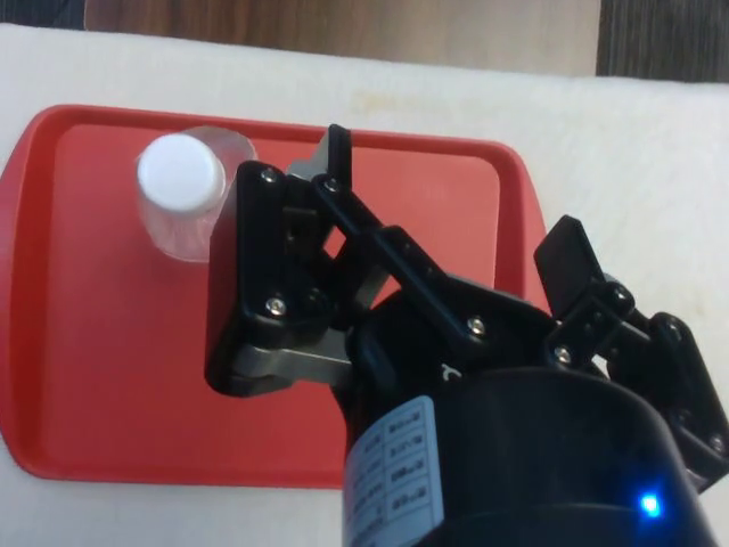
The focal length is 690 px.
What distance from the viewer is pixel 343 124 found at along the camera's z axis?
516 millimetres

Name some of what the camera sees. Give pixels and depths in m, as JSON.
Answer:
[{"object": "tray", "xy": [104, 389], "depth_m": 0.498}]

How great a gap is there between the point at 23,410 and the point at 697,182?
20.61 inches

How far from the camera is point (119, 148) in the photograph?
1.637ft

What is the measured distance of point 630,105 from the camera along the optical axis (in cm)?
53.7

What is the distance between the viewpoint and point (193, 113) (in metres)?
0.507

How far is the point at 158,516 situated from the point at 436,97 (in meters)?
0.369

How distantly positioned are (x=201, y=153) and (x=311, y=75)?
0.257 m

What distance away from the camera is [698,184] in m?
0.542

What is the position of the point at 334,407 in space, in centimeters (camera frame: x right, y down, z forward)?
(-2.4, 9.0, 51.2)

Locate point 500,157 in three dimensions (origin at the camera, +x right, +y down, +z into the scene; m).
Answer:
(0.100, -0.097, 0.521)

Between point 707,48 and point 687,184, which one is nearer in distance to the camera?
point 687,184

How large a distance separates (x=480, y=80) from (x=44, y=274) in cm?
34.6

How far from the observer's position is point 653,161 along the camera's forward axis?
53.9 centimetres

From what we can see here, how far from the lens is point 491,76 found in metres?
0.525

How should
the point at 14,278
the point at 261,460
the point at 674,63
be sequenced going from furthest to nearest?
1. the point at 674,63
2. the point at 261,460
3. the point at 14,278

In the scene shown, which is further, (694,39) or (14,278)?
(694,39)

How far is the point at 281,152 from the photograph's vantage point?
0.510m
